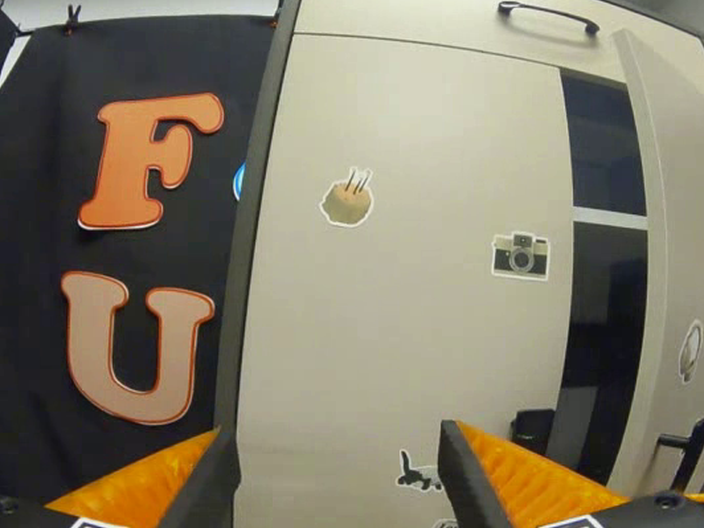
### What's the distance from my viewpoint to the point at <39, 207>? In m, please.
0.683

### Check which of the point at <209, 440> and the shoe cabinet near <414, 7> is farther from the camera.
shoe cabinet near <414, 7>

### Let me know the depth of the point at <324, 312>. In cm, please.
30.7

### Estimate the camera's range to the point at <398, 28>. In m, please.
0.344

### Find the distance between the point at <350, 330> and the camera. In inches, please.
12.0

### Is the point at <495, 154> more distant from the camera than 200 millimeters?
Yes.

